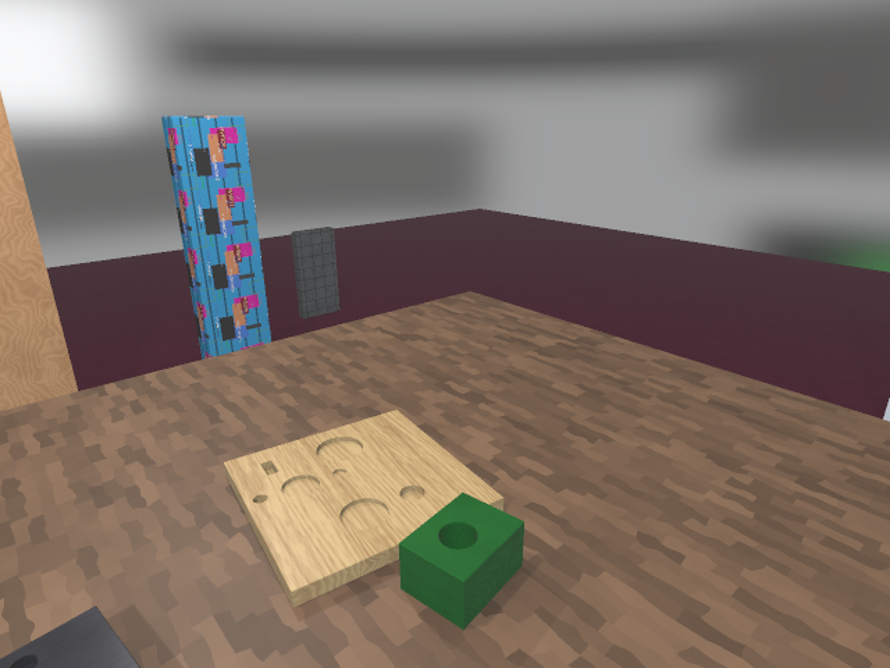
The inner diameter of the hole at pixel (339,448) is 4.8 centimetres.
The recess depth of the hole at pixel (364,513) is 0.5 centimetres.
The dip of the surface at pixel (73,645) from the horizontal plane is 0 degrees.
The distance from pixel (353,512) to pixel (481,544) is 13.9 centimetres.
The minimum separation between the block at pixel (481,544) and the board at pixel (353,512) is 0.4 centimetres.
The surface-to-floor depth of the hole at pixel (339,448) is 0.6 centimetres.
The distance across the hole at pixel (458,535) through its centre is 3.0 centimetres.
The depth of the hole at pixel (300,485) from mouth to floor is 0.5 centimetres.
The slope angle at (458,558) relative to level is 0 degrees.
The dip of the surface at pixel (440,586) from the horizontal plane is 90 degrees.
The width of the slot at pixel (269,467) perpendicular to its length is 1.1 centimetres.
